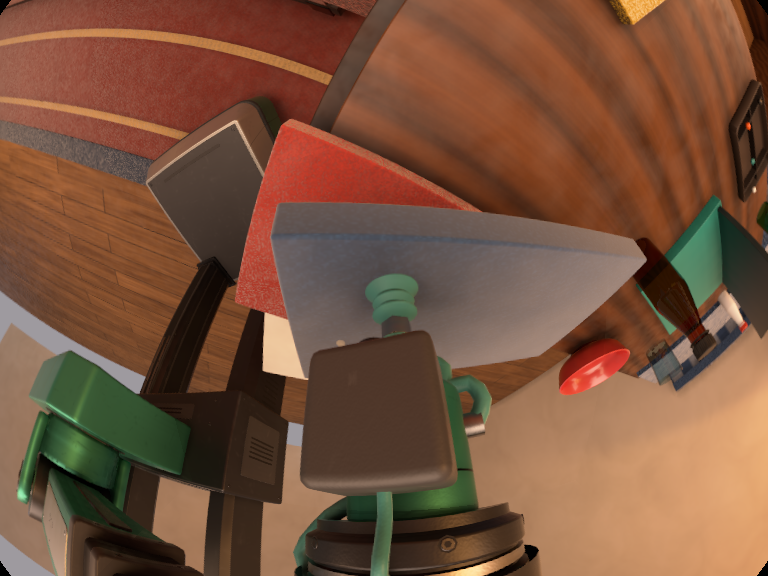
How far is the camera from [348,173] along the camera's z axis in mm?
176

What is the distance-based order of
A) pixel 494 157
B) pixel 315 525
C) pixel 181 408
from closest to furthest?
1. pixel 315 525
2. pixel 494 157
3. pixel 181 408

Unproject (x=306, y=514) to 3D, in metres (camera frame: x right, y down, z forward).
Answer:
(-1.011, 2.955, 2.784)

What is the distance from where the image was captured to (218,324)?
150.8 centimetres

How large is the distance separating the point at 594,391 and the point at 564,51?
7.684 feet

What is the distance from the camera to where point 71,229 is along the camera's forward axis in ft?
2.98

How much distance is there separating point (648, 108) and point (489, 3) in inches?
7.06

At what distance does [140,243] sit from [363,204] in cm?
156.3

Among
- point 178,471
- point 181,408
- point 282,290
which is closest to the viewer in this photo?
point 282,290

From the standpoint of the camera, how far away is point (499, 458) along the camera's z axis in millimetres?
2207

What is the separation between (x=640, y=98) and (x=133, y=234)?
5.680ft

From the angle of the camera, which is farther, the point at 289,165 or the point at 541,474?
the point at 541,474

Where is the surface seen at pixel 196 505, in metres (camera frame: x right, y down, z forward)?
(-2.254, 2.615, 2.163)

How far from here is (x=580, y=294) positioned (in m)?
0.17

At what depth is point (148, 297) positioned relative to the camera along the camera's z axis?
4.341ft

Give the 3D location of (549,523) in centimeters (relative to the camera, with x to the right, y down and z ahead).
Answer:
(132.0, 187.9, 143.1)

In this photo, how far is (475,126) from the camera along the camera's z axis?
0.18 meters

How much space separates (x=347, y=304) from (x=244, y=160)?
716 millimetres

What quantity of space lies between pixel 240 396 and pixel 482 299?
402mm

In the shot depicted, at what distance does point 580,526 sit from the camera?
120.0cm

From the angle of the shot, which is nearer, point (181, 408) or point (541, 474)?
point (181, 408)

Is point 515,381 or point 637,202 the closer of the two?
point 637,202

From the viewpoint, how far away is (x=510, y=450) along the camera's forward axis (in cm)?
214.3
